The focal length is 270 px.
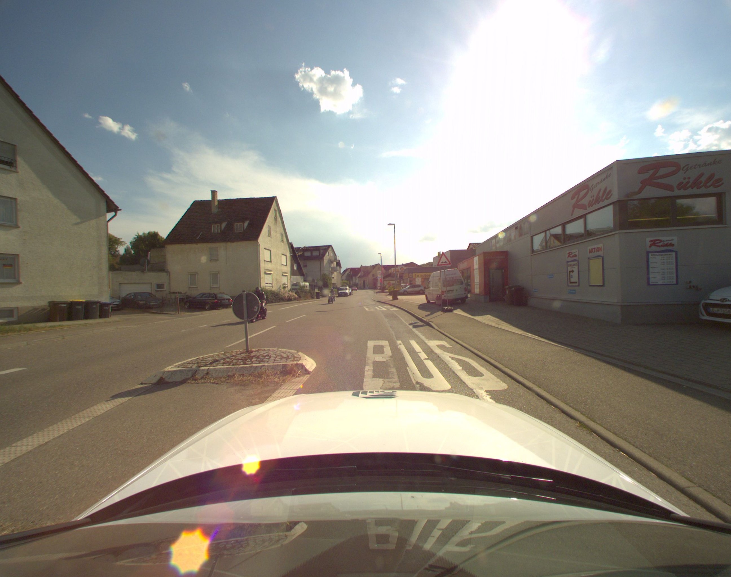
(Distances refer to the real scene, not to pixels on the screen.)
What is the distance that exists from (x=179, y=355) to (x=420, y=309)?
514 inches

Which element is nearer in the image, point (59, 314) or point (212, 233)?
point (59, 314)

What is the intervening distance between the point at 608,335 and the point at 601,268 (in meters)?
2.96

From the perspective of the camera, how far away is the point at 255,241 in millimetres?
28834

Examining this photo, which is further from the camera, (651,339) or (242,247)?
(242,247)

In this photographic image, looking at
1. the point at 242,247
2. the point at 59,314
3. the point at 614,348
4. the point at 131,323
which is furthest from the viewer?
the point at 242,247

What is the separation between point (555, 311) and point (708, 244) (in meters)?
4.51

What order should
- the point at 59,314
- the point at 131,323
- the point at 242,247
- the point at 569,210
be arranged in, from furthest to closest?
the point at 242,247, the point at 59,314, the point at 131,323, the point at 569,210

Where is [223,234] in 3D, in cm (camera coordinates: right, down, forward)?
(-1578, -557, 2936)

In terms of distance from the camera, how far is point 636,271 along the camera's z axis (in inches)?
311

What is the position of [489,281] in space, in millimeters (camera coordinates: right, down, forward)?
(7483, -352, 17261)

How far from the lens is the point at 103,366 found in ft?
18.1

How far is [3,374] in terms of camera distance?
5.09 m

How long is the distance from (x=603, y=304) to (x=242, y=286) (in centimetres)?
2906

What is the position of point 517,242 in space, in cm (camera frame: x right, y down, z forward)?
(839, -249, 1561)

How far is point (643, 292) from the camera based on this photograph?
790cm

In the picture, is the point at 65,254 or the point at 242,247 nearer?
the point at 65,254

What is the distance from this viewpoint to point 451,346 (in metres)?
6.97

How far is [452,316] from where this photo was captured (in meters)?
12.6

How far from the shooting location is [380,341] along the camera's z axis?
7.74 meters

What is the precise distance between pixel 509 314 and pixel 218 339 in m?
11.1

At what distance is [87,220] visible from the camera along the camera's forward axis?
15.7m

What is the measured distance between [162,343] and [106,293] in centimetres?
1292
